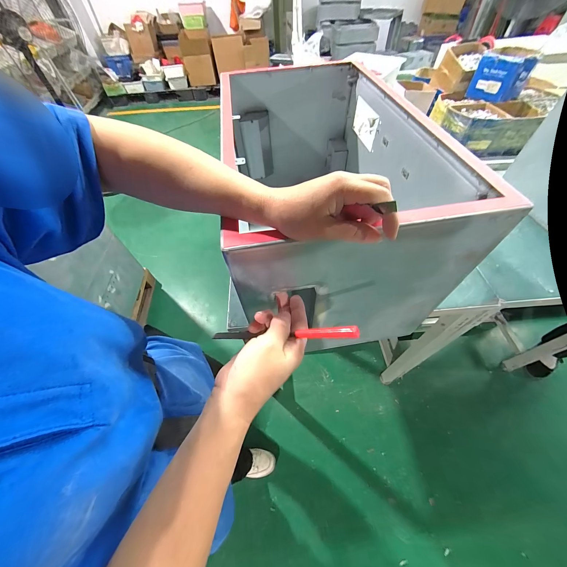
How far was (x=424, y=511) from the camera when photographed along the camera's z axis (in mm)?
854

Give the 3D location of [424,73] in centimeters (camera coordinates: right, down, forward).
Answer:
(65.3, -97.5, 110.8)

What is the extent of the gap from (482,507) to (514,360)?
23.91 inches

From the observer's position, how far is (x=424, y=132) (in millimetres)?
364

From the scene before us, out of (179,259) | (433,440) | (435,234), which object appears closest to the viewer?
(435,234)

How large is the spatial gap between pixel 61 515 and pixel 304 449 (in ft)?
3.34

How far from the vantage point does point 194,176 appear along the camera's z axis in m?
0.22

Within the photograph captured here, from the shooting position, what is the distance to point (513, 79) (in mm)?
785

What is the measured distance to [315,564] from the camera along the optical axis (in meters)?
0.82

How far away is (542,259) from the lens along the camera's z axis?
596mm

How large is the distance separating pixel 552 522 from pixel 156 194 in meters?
1.57

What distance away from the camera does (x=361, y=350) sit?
1201 mm

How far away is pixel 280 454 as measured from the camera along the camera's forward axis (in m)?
0.97

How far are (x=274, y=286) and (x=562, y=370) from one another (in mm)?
1576

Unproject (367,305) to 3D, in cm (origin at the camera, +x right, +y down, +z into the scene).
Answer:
(12.2, 3.2, 35.0)

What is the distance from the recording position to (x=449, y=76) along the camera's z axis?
901 millimetres

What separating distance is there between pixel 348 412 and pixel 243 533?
0.57 meters

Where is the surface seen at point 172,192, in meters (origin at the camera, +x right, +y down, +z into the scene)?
(-0.108, -0.088, 0.232)

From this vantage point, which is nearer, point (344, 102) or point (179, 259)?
point (344, 102)

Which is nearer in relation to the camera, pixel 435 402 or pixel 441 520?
pixel 441 520

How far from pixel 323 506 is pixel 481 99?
5.154 feet

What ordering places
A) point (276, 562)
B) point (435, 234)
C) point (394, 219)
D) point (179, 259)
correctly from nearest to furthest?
point (394, 219), point (435, 234), point (276, 562), point (179, 259)

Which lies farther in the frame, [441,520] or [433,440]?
[433,440]
